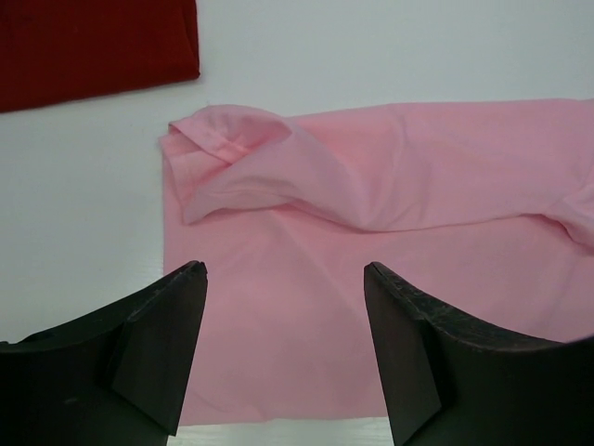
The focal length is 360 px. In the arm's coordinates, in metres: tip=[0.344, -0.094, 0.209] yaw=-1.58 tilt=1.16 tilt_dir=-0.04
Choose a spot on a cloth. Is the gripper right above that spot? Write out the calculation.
Cloth: pixel (469, 197)
Going straight down, the gripper lands at: (278, 301)
Offset right in the image ≈ 0.194 m
Offset up in the image ≈ 0.104 m
Image right, in the arm's axes = (cos(yaw), sin(yaw)) = (cos(-1.58), sin(-1.58)) = (-0.009, -1.000)
Image up, in the arm's axes = (-sin(yaw), cos(yaw)) = (1.000, -0.009)
Move = offset right × image right + offset up × image up = 0.194 × (-0.009, -1.000) + 0.104 × (1.000, -0.009) = (0.102, -0.195) m
Target = tip + move = (0.344, -0.094) + (0.102, -0.195) = (0.446, -0.289) m
Distance to move = √(0.102² + (-0.195)²) = 0.220 m
Lined up (within 0.02 m)? 0.220 ≥ 0.02, so no
